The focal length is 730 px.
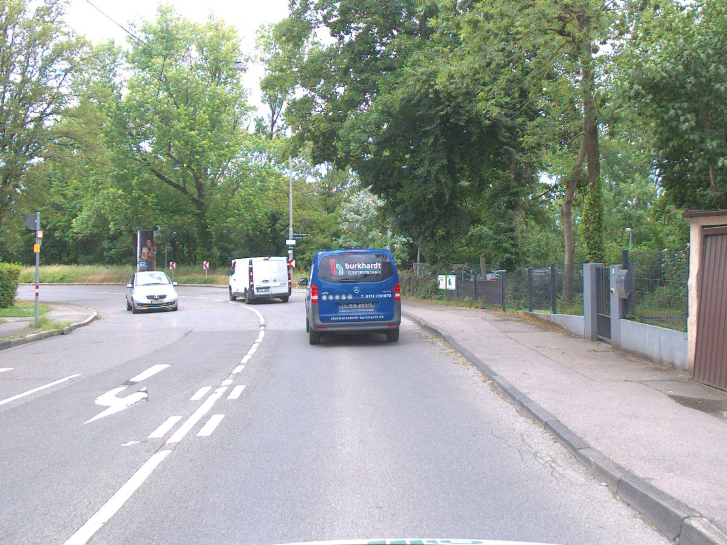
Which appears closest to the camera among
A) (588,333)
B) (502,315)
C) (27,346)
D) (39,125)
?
(588,333)

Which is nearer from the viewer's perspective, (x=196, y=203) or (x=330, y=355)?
(x=330, y=355)

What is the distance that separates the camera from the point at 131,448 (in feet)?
21.1

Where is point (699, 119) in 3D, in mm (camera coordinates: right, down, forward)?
(4484, -1948, 9627)

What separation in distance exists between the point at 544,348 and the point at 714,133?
4413 millimetres

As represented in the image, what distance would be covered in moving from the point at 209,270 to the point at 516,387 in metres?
49.5

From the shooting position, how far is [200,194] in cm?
5450

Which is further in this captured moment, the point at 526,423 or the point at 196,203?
the point at 196,203

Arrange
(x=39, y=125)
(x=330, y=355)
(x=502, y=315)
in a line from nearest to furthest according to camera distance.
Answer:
(x=330, y=355) → (x=502, y=315) → (x=39, y=125)

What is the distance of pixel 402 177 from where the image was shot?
28866 mm

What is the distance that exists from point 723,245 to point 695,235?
0.55m

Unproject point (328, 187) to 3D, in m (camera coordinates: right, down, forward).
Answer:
(-3.07, -7.16, 65.02)

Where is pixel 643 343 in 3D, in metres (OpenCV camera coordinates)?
(4.40, 1.06, 11.43)

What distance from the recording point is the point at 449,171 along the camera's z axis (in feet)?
85.5

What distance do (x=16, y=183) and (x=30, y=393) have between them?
3234cm

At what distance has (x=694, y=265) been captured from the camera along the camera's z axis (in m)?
9.61

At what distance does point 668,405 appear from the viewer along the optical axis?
25.4 feet

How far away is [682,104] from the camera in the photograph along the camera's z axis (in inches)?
364

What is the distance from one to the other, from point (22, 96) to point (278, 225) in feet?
63.8

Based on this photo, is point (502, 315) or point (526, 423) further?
point (502, 315)

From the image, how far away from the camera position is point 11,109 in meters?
35.6

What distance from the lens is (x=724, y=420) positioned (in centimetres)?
703

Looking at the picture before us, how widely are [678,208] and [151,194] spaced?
42.9m
